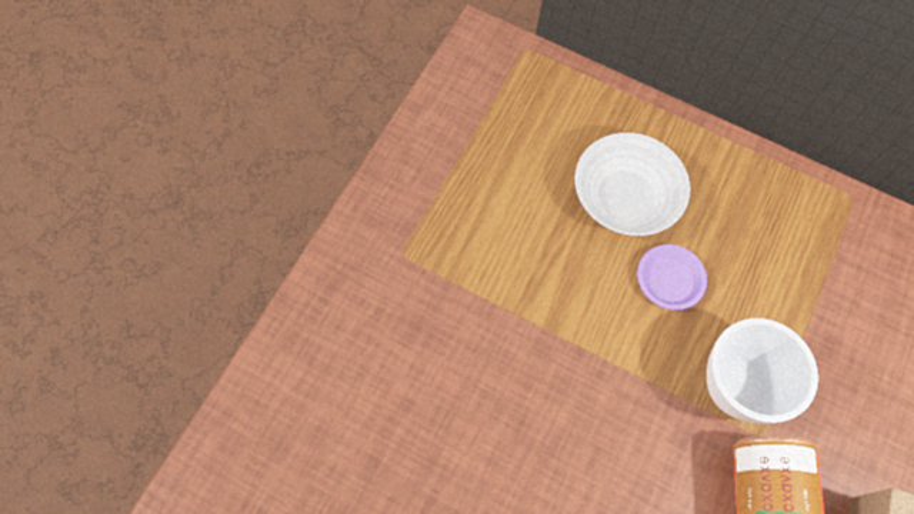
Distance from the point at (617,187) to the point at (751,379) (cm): 22
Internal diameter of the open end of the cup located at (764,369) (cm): 8
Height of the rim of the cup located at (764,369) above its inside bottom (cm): 6
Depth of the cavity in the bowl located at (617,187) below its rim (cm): 3
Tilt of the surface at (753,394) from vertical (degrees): 90
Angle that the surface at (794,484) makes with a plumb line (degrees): 90
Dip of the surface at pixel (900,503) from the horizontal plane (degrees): 0
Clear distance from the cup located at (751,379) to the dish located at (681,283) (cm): 5
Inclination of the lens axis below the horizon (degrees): 67
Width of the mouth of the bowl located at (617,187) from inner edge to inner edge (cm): 11
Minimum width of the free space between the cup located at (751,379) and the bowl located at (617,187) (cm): 11
